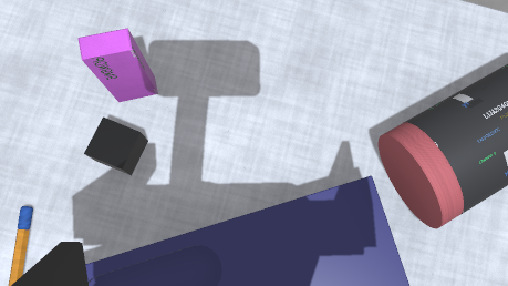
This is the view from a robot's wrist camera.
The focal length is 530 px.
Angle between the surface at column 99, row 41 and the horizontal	1°
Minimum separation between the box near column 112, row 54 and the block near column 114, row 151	1.6 cm
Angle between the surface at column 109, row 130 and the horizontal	0°
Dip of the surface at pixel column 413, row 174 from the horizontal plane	90°
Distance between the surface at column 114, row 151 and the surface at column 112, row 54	6.7 cm
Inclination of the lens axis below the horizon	78°
